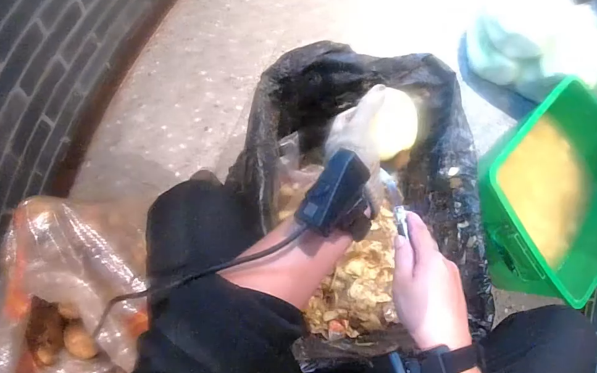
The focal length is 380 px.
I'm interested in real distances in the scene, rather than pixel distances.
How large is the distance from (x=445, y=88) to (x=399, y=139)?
1.027ft

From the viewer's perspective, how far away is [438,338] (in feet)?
0.92

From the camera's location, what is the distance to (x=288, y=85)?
60.8 cm

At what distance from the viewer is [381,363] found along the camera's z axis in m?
0.30

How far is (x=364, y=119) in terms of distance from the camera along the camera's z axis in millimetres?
373

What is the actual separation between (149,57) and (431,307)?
0.91 metres

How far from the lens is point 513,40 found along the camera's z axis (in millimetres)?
840

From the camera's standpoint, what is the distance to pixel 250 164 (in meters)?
0.58

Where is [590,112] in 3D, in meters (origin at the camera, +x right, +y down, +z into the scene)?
(0.749, -0.215, 0.768)

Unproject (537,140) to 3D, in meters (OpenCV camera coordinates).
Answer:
(0.640, -0.136, 0.879)

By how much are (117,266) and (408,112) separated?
417mm

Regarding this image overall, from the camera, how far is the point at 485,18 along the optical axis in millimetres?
976

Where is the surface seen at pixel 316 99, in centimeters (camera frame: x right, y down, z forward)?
(2.7, -14.4, 62.0)

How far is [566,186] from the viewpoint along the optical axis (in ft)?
2.79

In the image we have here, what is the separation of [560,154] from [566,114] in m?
0.12

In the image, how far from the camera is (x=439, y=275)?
31.0 cm
